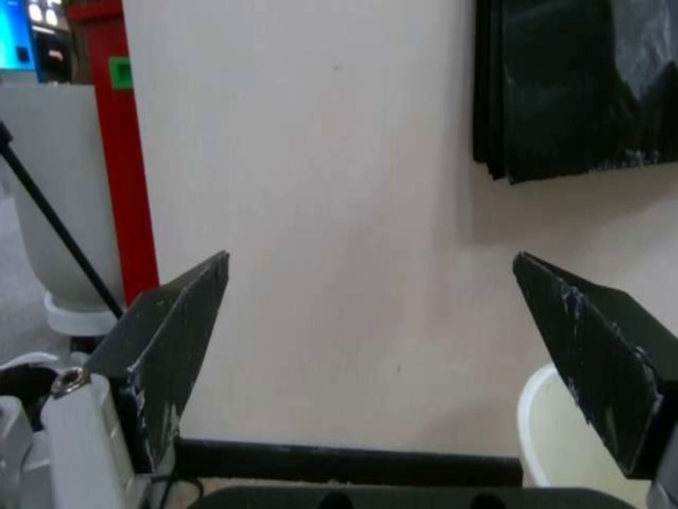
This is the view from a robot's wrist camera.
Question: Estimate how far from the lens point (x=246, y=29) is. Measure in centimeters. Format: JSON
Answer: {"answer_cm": 41.4}

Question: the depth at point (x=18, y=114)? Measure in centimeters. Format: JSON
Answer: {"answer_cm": 66.2}

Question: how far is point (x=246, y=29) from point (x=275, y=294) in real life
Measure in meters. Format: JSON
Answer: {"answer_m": 0.260}

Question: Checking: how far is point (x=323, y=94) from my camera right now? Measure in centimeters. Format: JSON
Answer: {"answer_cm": 42.4}

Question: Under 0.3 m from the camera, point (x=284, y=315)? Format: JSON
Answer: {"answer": false}

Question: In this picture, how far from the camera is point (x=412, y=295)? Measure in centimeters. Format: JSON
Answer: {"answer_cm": 47.9}

